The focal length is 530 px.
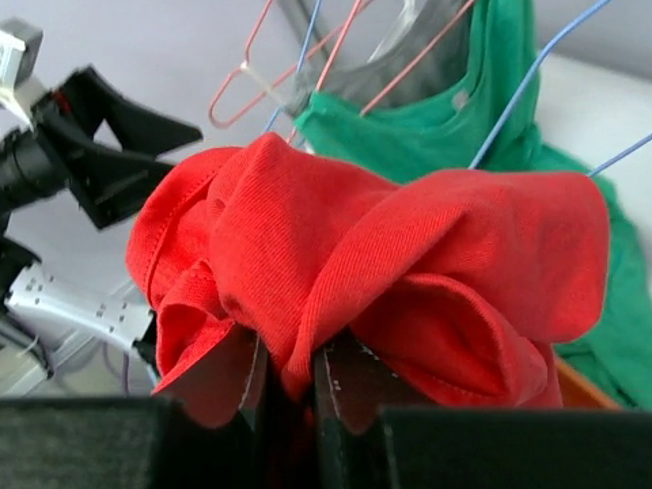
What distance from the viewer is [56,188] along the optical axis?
429mm

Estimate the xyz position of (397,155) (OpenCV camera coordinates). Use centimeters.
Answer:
(7.5, -9.5, 57.0)

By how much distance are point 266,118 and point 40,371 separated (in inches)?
24.05

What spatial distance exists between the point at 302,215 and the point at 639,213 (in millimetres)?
677

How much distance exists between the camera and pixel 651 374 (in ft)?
1.718

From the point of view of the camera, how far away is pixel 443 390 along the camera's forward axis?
4.77 inches

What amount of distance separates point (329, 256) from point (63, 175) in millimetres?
352

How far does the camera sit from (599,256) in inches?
5.39

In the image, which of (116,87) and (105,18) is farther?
(116,87)

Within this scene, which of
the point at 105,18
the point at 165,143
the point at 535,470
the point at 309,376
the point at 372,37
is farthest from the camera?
the point at 372,37

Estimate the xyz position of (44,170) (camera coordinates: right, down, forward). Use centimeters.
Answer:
(-22.8, -6.0, 41.4)

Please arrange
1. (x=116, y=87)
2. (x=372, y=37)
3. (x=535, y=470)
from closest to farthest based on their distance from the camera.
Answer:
(x=535, y=470) → (x=116, y=87) → (x=372, y=37)

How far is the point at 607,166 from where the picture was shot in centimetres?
71.8

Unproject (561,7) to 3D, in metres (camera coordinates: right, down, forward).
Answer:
(0.363, -0.367, 0.826)

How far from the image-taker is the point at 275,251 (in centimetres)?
10.0

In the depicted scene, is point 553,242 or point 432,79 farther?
point 432,79

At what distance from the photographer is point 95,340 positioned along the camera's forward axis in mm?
928

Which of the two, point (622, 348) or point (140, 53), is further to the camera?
point (140, 53)

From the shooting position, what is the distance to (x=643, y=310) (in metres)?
0.557

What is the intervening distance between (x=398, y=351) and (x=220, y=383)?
0.048m

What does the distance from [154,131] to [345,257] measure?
0.431 metres

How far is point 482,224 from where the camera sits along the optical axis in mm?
114

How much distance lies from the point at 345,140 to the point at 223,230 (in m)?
0.426
